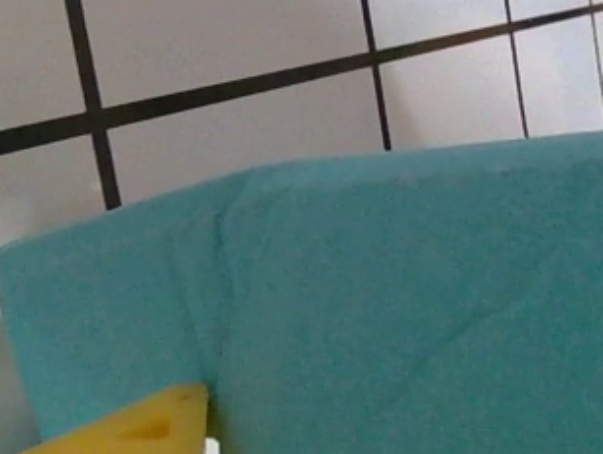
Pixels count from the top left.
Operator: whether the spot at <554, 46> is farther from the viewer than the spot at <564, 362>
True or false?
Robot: True
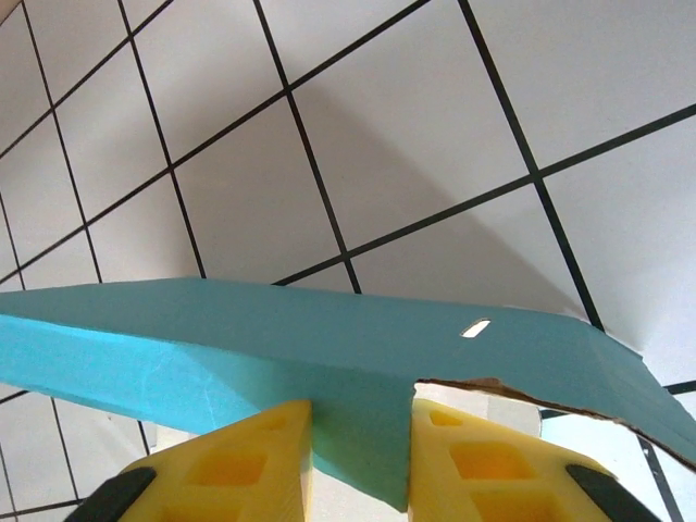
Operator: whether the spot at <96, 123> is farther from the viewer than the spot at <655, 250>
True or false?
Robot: True
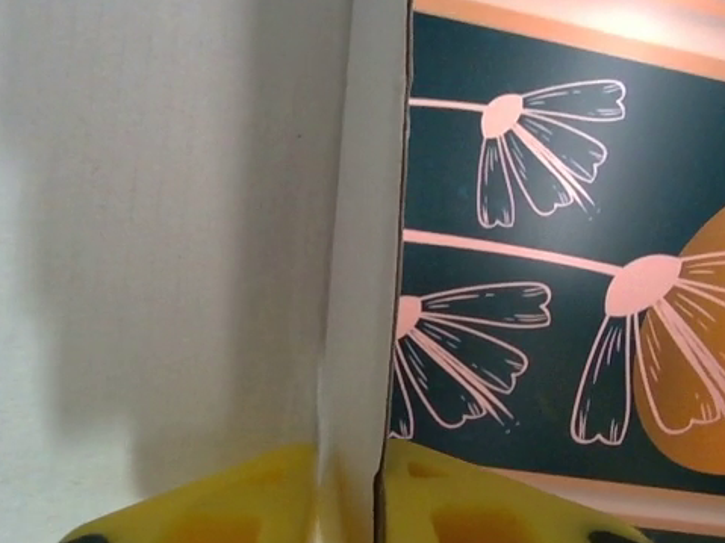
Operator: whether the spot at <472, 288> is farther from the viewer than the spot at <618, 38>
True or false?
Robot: True
